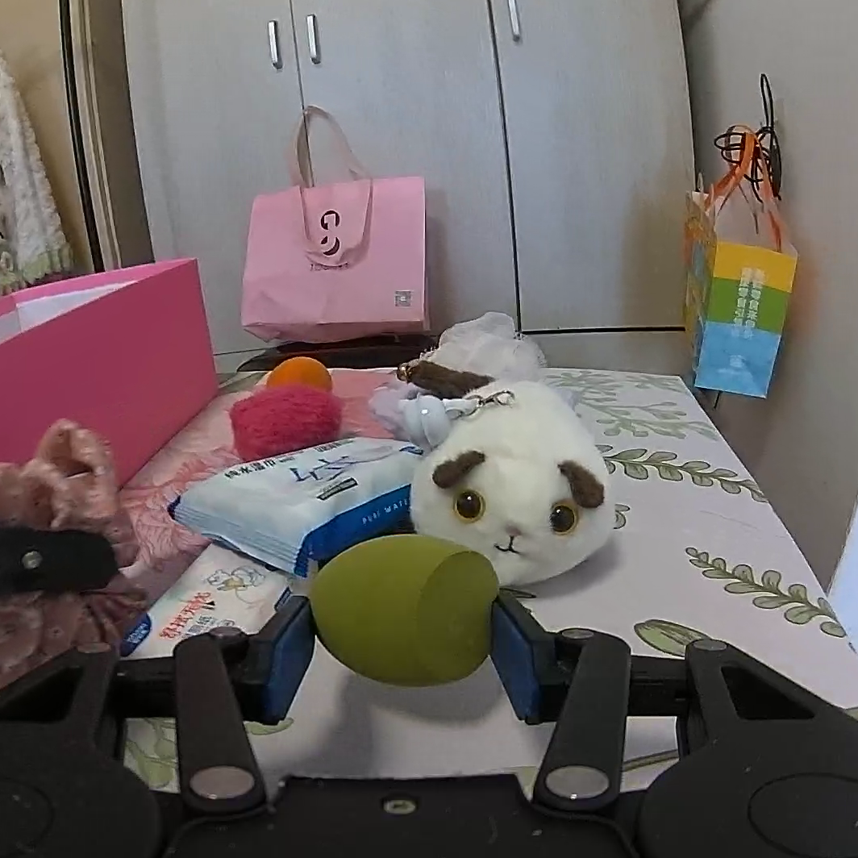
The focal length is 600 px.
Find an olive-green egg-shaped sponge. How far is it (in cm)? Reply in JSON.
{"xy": [400, 606], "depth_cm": 11.9}
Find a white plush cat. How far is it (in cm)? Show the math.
Pixel: (512, 485)
Endpoints: (448, 434), (604, 544)
Span in the image = sqrt((604 - 448)^2 + (544 - 434)^2) = 191 px
Actual span: about 6.8 cm
Depth = focal length * actual span / span in the image = 600 * 6.8 / 191 = 21.4 cm
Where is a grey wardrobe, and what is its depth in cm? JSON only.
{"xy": [508, 60], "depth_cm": 84.2}
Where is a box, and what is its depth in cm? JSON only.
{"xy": [114, 354], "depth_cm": 31.4}
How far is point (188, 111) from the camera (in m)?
0.937
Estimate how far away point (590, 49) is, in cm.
81.0
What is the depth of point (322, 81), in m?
0.894
